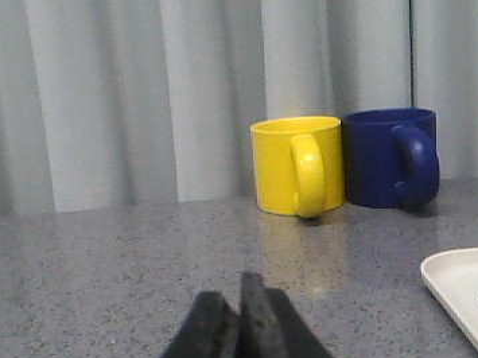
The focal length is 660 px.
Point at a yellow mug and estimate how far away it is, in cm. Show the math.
Position in the image: (296, 150)
Endpoints: (254, 170), (342, 164)
Size in pixels = √((342 − 254)² + (170 − 164)²) = 88 px
Real size ≈ 8.4 cm
Depth = focal length × real size ÷ size in pixels = 660 × 8.4 ÷ 88 = 63.0 cm
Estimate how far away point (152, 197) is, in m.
0.74
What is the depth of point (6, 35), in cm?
70.6
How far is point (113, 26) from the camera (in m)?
0.70
